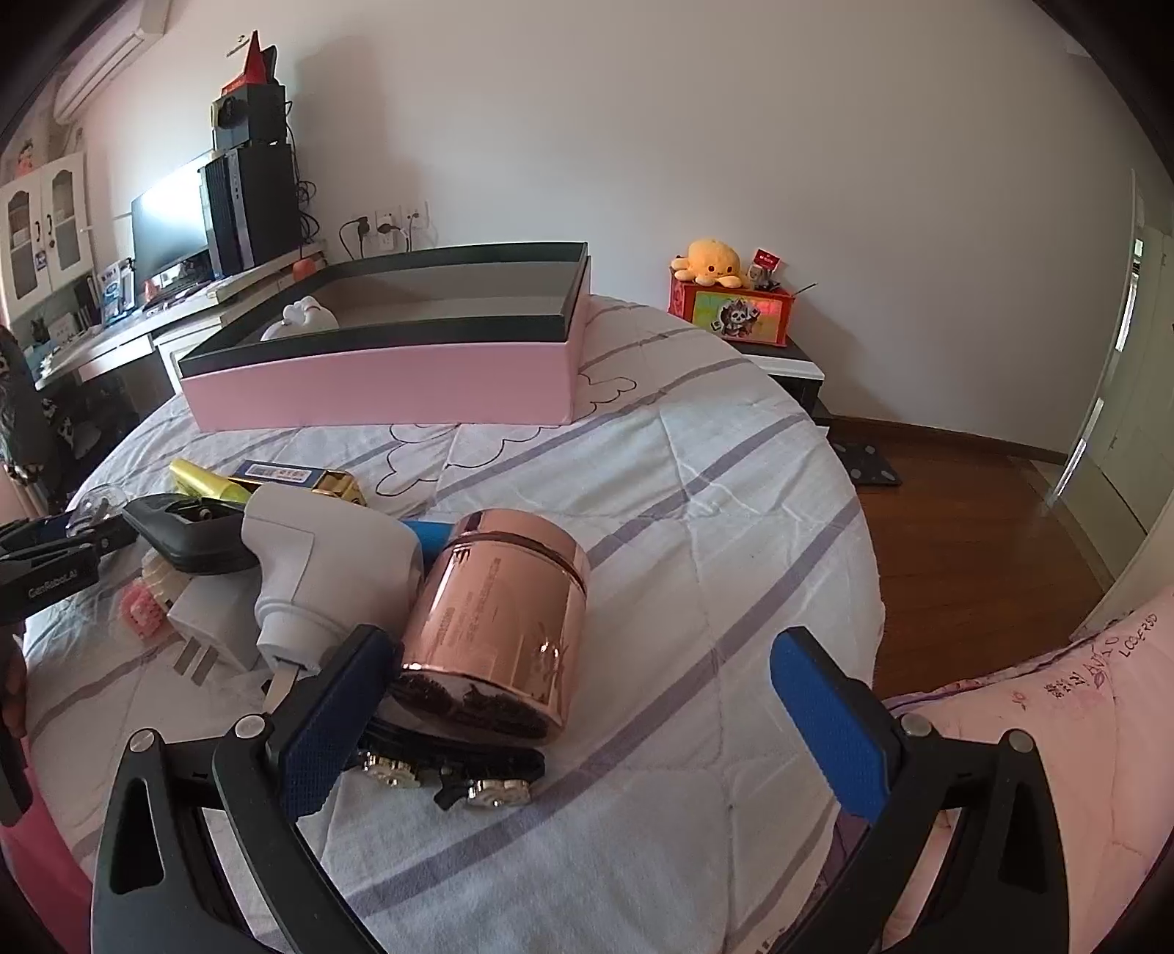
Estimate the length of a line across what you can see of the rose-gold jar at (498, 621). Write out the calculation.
Real size ≈ 4.3 cm
Edges: (415, 604), (579, 638)
Size in the image = √((579 − 415)² + (638 − 604)²) = 167 px
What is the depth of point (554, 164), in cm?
101.3
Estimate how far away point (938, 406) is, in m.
1.447
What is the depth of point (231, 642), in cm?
11.4
